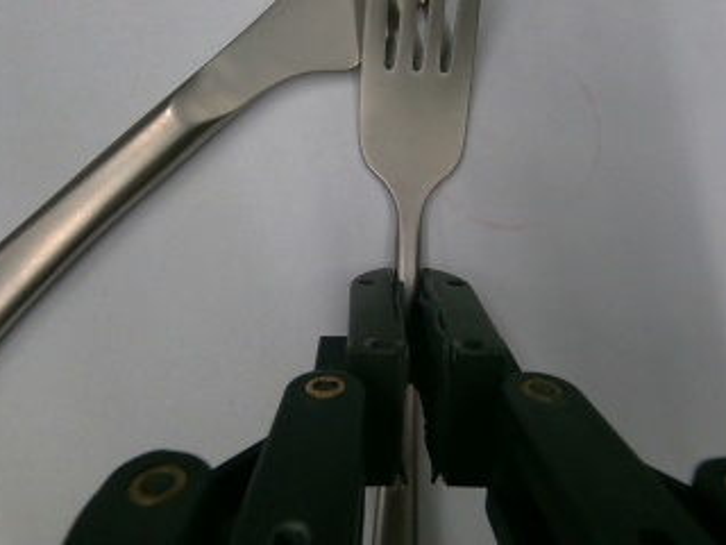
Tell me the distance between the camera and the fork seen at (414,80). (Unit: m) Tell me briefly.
0.088 m.
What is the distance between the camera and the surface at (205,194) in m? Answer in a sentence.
It's 0.104 m away.
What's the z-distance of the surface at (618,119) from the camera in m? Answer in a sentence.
It's roughly 0.108 m from the lens.
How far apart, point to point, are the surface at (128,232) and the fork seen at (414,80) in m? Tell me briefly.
Best guess: 0.066 m.
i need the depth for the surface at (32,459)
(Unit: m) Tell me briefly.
0.104 m from the camera.
